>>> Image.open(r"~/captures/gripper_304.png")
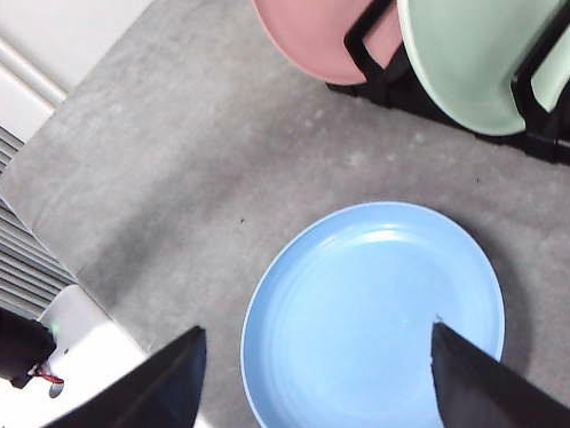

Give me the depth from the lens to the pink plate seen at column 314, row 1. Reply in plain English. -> The depth is 0.483 meters.
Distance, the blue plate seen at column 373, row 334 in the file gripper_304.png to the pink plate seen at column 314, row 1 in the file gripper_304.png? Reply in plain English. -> 0.308 meters
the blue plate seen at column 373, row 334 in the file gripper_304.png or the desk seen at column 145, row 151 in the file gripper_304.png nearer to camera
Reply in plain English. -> The blue plate, by the look of it.
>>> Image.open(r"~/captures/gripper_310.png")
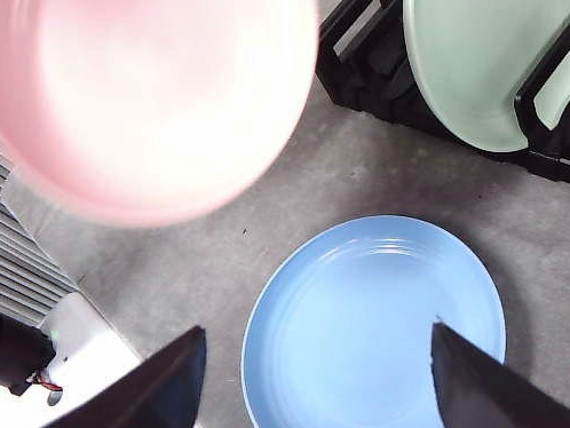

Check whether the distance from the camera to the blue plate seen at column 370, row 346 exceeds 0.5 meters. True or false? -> False
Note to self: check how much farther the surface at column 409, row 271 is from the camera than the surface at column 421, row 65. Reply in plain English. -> 0.063 meters farther.
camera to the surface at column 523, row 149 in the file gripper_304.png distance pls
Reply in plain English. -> Roughly 0.399 meters.
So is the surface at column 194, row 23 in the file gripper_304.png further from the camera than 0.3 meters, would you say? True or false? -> True
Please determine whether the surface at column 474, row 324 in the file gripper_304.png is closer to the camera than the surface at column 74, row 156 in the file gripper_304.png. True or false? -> True
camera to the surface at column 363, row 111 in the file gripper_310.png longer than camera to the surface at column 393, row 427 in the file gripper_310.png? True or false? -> True
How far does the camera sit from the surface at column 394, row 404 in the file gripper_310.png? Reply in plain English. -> About 0.346 meters.
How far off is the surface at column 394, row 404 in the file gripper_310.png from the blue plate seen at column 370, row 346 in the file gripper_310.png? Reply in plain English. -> Approximately 0.046 meters.
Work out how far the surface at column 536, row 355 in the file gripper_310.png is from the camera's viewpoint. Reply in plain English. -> 0.326 meters.
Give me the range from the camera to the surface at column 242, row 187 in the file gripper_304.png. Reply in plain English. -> Maybe 0.543 meters.
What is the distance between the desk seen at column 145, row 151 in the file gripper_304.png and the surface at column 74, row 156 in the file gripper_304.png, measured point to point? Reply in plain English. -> My estimate is 0.144 meters.
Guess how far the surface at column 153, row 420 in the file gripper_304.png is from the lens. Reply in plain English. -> 0.093 meters.
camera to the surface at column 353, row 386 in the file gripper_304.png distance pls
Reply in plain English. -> It's about 0.365 meters away.
